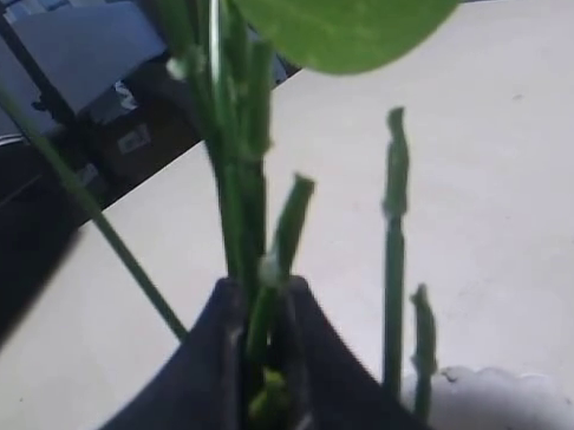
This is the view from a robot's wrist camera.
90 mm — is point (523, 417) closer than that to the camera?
no
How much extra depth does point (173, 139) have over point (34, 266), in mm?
1263 mm
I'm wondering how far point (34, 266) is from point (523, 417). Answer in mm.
568 mm
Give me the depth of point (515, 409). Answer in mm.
159 mm
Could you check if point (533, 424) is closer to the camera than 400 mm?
yes
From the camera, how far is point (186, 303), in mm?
447 mm
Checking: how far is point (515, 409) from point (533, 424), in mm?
5 mm
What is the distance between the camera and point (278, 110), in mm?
635 mm
